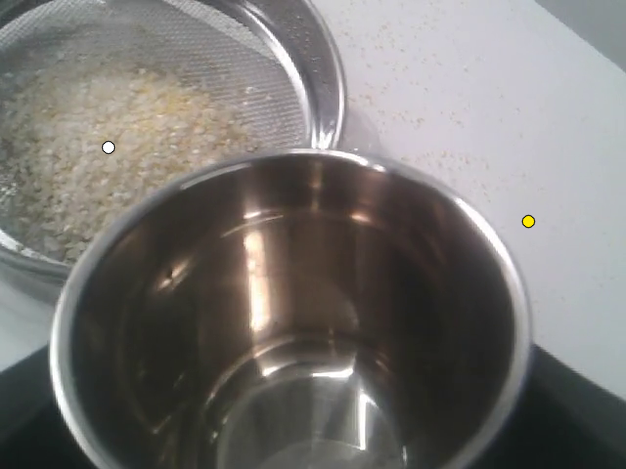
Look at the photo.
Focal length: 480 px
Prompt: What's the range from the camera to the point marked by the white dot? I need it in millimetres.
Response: 264 millimeters

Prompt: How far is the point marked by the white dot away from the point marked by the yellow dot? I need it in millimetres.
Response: 273 millimeters

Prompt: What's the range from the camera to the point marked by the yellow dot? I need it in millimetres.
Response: 335 millimeters

